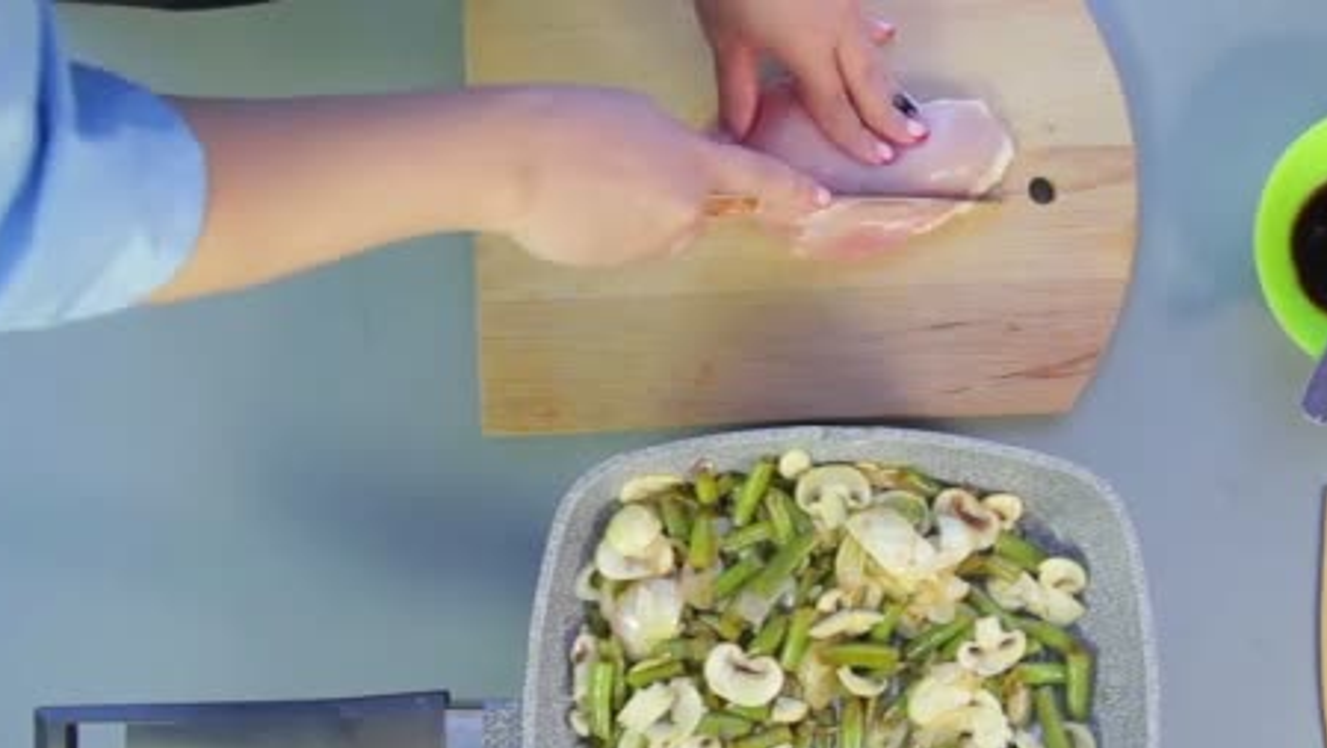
line length the raw chicken breast located at (x=911, y=172) to the grill pan handle located at (x=261, y=740): 40.2 centimetres
lens-to-raw chicken breast located at (x=911, y=172) distance: 113.2 centimetres
pixel (x=1047, y=406) vs pixel (x=586, y=184) farther: pixel (x=1047, y=406)
measured distance pixel (x=586, y=184) to pixel (x=1083, y=374): 28.4 centimetres
est. distance pixel (x=1047, y=406) to pixel (x=1012, y=409): 1.7 centimetres
the grill pan handle located at (x=261, y=740) depth estimate: 104.7 centimetres
pixel (x=1012, y=409) range from camera: 116.2 centimetres
viewer distance to pixel (x=1083, y=374): 115.8 centimetres
